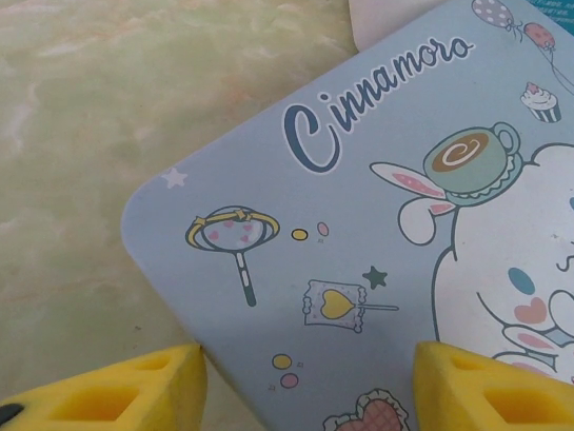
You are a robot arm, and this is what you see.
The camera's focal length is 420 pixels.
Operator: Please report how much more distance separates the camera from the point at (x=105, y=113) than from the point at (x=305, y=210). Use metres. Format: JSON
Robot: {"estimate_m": 0.095}
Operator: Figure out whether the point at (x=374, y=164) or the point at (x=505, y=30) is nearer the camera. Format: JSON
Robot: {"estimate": "point at (x=374, y=164)"}
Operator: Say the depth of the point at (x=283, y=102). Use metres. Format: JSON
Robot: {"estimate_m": 0.123}
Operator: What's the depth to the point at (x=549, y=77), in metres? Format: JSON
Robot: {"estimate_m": 0.141}
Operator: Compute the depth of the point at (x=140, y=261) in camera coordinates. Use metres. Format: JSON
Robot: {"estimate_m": 0.100}
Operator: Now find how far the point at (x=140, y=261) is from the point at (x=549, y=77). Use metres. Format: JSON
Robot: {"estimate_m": 0.147}
